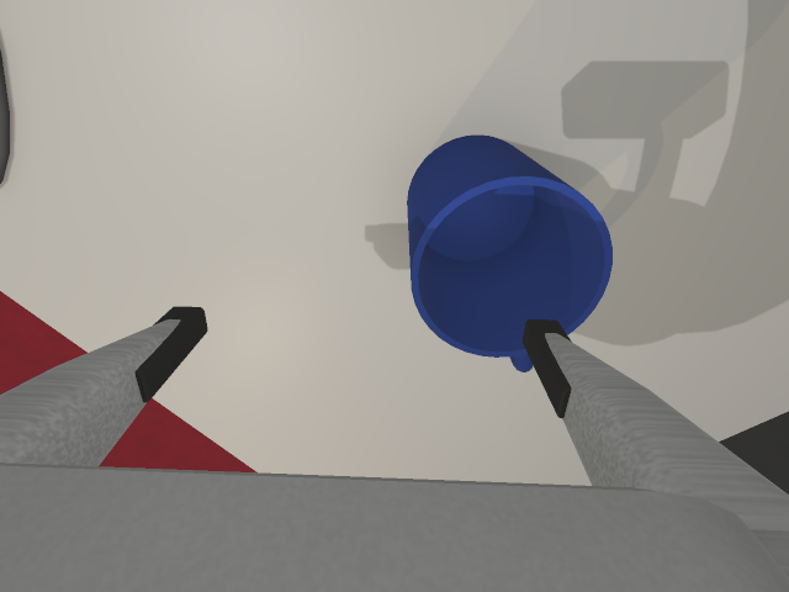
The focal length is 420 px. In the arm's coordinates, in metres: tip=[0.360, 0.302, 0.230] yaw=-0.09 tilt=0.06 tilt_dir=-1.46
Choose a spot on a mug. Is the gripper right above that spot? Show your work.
Mug: pixel (501, 248)
Going straight down, the gripper lands at: (381, 201)
Gap right in the picture ≈ 0.076 m
Gap up in the picture ≈ -0.026 m
Picture right, in the arm's axes = (cos(yaw), sin(yaw)) = (cos(-0.09), sin(-0.09)) = (0.996, -0.090)
Picture up, in the arm's axes = (-sin(yaw), cos(yaw)) = (0.090, 0.996)
Move = gap right · picture right + gap up · picture up = 0.076 · (0.996, -0.090) + (-0.026) · (0.090, 0.996) = (0.073, -0.033) m
New position = tip + move = (0.360, 0.302) + (0.073, -0.033) = (0.433, 0.269) m
Length of the move = √(0.073² + (-0.033)²) = 0.080 m
Lined up (within 0.02 m)? 0.080 ≥ 0.02, so no
